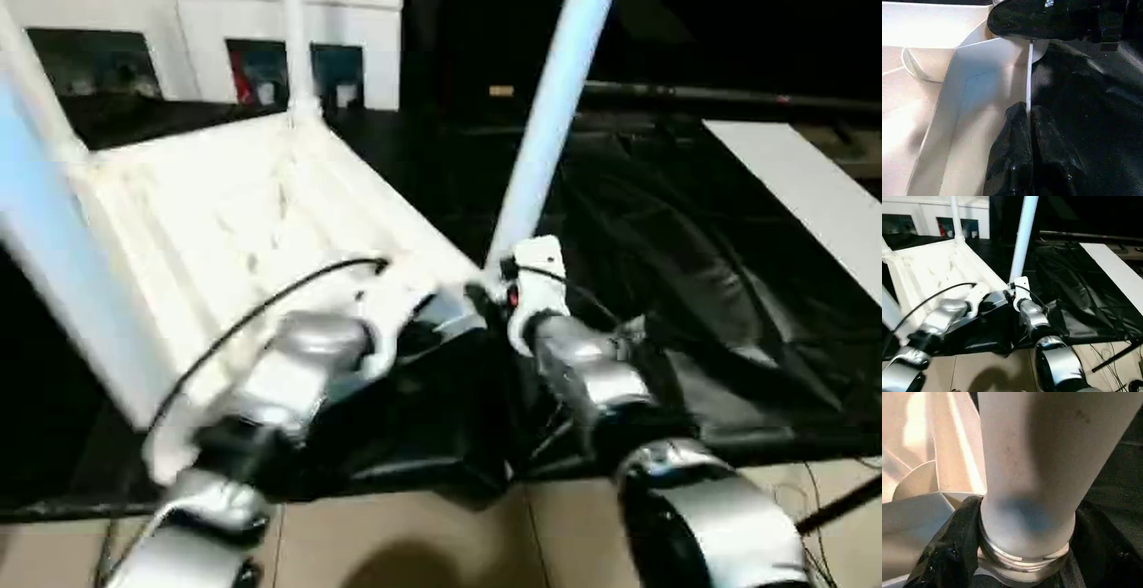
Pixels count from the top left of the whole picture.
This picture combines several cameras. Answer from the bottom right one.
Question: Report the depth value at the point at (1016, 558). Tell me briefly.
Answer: The point at (1016, 558) appears at a camera distance of 8.5 centimetres.

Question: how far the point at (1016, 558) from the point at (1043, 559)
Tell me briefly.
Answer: Straight-line distance, the point at (1016, 558) to the point at (1043, 559): 1.4 centimetres.

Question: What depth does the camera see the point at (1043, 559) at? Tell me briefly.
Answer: Seen from the camera, the point at (1043, 559) lies at a depth of 8.5 centimetres.

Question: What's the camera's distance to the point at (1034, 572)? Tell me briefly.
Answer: The point at (1034, 572) is at a depth of 8.7 centimetres.

